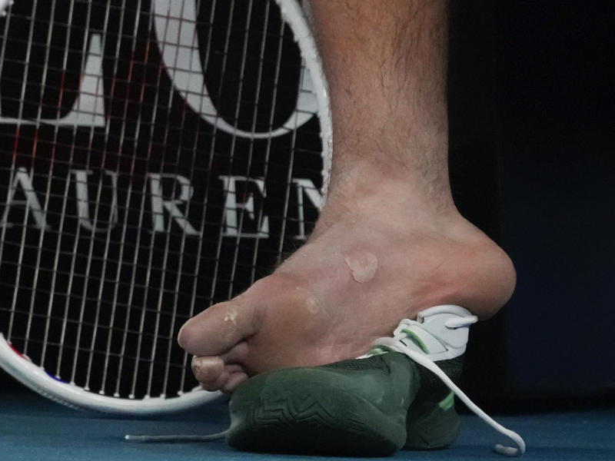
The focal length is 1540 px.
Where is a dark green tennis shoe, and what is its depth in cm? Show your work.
Pixel: (360, 398)
Opposite edges: (226, 437), (461, 363)
Span in pixels = sqrt((461 - 226)^2 + (437 - 363)^2) = 246 px
Real span: about 17.0 cm
Distance = focal length * real span / span in pixels = 1540 * 17.0 / 246 = 106.4 cm
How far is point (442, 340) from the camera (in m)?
1.22
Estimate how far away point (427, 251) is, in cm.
125.6
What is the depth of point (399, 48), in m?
1.33
